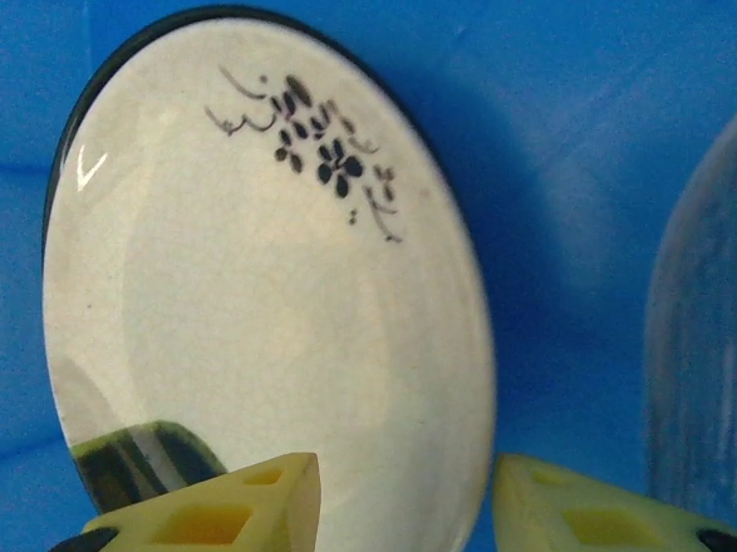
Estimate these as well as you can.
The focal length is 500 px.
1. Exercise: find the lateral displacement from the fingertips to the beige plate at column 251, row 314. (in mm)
41 left
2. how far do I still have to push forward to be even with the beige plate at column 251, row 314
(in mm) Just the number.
45
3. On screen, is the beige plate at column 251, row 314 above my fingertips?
yes
